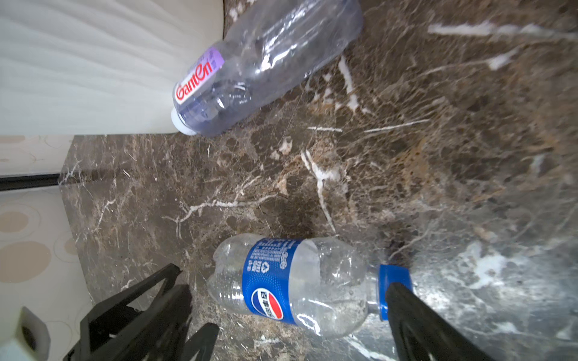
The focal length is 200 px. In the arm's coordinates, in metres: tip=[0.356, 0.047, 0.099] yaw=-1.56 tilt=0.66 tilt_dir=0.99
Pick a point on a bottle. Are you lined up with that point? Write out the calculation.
Bottle: at (308, 283)
Going straight down, the gripper lands at: (326, 250)
Offset right in the picture ~ -0.006 m
Offset up in the picture ~ -0.017 m
Picture right, in the arm's axes = (cos(yaw), sin(yaw)) = (cos(-1.56), sin(-1.56)) = (0.011, -1.000)
Picture up, in the arm's axes = (-sin(yaw), cos(yaw)) = (1.000, 0.011)
Move = offset right * picture right + offset up * picture up = -0.006 * (0.011, -1.000) + (-0.017) * (1.000, 0.011) = (-0.017, 0.006) m
Goal = tip + move = (0.356, 0.047) + (-0.017, 0.006) = (0.339, 0.053) m
Length of the move = sqrt((-0.017)**2 + 0.006**2) = 0.018 m
Lined up (within 0.02 m)? 0.018 < 0.02, so yes
